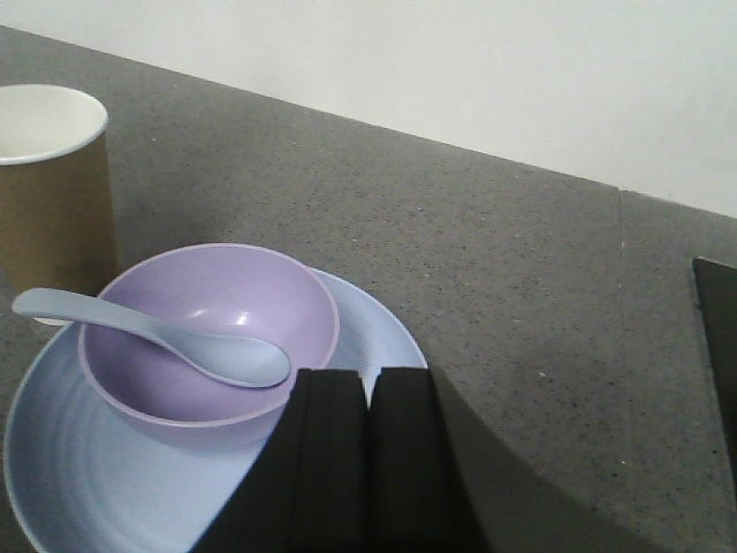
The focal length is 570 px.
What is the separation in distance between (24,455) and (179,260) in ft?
0.426

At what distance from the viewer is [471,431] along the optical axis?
89 millimetres

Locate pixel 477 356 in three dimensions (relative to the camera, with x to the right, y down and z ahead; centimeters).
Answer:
(7.5, 6.7, 39.1)

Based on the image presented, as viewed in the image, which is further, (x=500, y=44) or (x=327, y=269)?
(x=500, y=44)

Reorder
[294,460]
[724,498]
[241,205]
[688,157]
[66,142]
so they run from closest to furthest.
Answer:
[294,460] < [724,498] < [66,142] < [241,205] < [688,157]

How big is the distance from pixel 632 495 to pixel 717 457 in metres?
0.070

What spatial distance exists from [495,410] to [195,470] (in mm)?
180

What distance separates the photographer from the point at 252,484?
0.077 metres

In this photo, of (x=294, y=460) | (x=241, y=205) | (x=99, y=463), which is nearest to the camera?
(x=294, y=460)

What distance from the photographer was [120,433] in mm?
310

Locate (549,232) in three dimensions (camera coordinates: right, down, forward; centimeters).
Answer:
(16.4, -2.4, 51.8)

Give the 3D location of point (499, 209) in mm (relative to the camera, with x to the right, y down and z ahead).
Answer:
(124, -46, 540)

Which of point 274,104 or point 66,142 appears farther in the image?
point 274,104

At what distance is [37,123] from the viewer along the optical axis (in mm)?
359

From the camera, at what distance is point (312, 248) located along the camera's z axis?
463 mm

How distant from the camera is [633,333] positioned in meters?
0.427

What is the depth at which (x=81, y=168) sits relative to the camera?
31.7cm

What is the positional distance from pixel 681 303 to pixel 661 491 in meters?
0.183

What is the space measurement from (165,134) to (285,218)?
0.185 metres

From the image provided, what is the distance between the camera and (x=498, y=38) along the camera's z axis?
0.556 m

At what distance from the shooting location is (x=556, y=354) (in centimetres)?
40.2

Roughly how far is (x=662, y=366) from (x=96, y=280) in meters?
0.389

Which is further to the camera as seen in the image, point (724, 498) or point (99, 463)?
point (724, 498)
